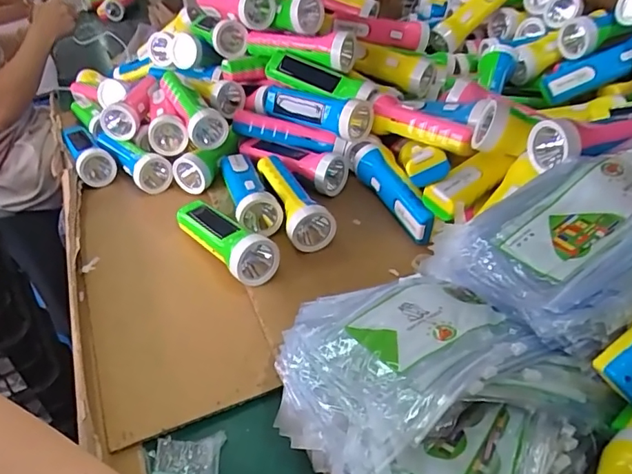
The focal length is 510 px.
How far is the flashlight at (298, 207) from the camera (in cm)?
63.3
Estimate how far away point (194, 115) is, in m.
0.739
